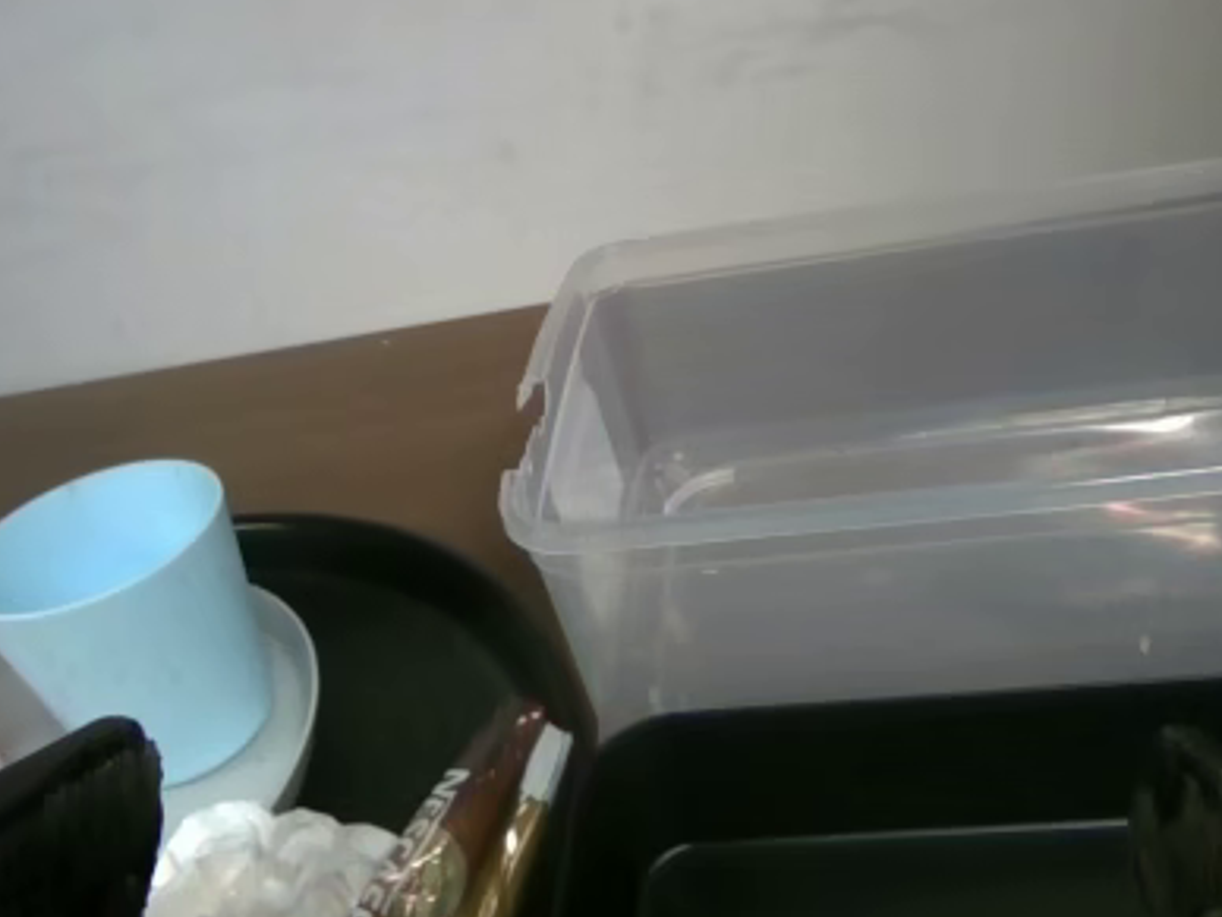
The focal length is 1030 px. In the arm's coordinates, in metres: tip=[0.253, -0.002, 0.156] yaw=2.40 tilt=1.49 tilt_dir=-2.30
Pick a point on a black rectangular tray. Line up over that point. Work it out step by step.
Black rectangular tray: pixel (861, 833)
Spot straight below the gripper: below the picture
Error right in the picture ≈ 0.030 m
Error up in the picture ≈ 0.115 m
Picture right, in the arm's axes = (cos(yaw), sin(yaw)) = (cos(2.40), sin(2.40)) = (-0.737, 0.675)
Picture up, in the arm's axes = (-sin(yaw), cos(yaw)) = (-0.675, -0.737)
Move = error right * picture right + error up * picture up = 0.030 * (-0.737, 0.675) + 0.115 * (-0.675, -0.737) = (-0.100, -0.065) m
Goal = tip + move = (0.253, -0.002) + (-0.100, -0.065) = (0.153, -0.067) m
Length of the move = sqrt((-0.100)^2 + (-0.065)^2) = 0.119 m
Lined up to begin with (within 0.02 m)? 0.119 >= 0.02, so no
